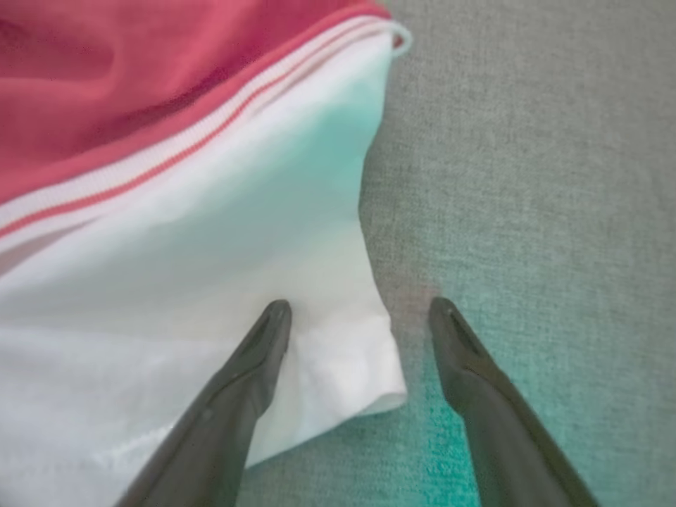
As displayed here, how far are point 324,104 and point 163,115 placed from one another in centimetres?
4.8

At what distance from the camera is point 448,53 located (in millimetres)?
127

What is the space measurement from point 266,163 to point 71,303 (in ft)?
0.191

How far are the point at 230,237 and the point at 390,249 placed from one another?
46 millimetres

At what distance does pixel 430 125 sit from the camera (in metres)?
0.118

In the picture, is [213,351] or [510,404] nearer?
[510,404]

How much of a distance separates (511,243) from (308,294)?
0.065 meters

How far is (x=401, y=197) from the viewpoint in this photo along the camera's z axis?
0.110 m

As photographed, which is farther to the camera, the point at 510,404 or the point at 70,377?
the point at 70,377

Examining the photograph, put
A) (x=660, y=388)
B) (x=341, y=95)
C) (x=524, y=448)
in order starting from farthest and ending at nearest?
(x=660, y=388), (x=341, y=95), (x=524, y=448)

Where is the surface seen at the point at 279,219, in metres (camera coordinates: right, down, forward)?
(-0.015, -0.009, 0.093)

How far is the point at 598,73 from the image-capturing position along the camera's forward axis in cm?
13.2

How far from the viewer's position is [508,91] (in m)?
0.125

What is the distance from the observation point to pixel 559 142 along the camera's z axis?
0.394 feet

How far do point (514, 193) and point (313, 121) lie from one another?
0.237 feet

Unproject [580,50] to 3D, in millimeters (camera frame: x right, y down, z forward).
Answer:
(95, -80, 135)

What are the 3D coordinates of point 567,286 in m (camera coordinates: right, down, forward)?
(0.073, 0.010, 0.106)

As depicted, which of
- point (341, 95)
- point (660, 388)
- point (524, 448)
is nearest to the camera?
point (524, 448)

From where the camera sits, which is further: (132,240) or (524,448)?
(132,240)

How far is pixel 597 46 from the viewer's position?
13.7 centimetres

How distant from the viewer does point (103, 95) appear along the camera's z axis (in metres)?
0.093

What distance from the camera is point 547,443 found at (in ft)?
0.189

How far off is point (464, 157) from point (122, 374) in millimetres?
118
